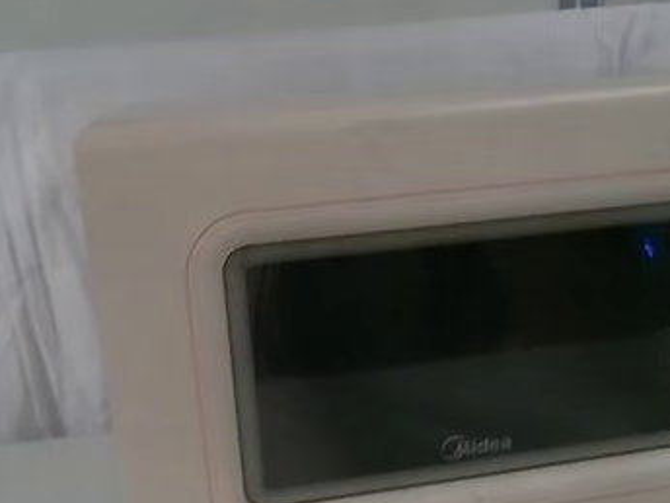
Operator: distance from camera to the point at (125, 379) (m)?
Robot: The depth is 0.318 m.
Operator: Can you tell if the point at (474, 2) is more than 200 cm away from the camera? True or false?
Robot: False
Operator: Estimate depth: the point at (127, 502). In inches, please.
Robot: 13.0 in, roughly.
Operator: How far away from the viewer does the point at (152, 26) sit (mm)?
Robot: It's roughly 871 mm from the lens.
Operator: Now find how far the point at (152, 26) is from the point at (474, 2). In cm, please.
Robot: About 37.6 cm, straight-line.
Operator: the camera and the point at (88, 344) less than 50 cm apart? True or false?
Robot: False
